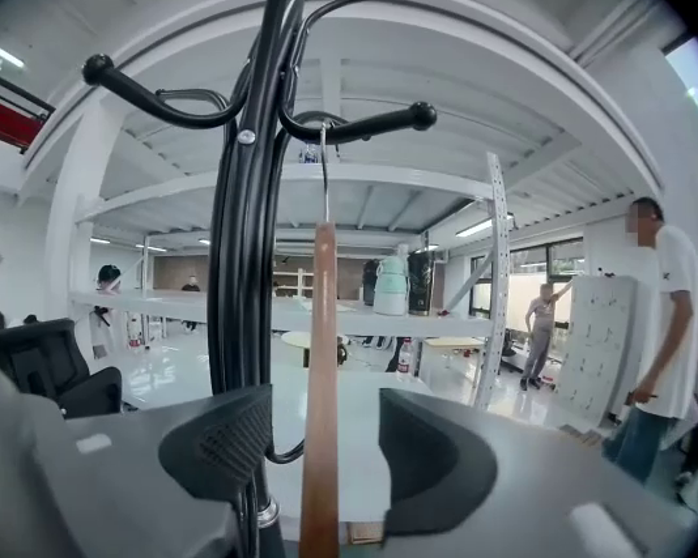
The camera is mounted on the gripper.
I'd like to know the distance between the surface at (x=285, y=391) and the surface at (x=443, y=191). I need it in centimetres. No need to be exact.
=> 104 cm
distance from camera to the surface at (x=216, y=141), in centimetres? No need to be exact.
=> 146 cm
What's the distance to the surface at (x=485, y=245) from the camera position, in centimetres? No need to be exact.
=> 409 cm
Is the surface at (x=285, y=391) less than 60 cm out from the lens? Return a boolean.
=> False
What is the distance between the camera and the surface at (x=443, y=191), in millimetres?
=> 549 mm
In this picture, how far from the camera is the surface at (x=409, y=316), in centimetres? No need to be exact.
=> 53 cm
